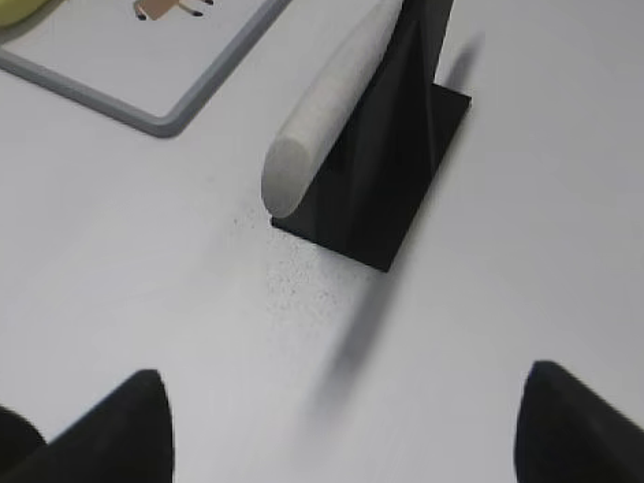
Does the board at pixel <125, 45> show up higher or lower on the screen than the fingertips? higher
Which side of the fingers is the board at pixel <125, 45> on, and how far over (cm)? left by 14.8
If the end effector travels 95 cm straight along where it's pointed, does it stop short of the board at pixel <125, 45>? no
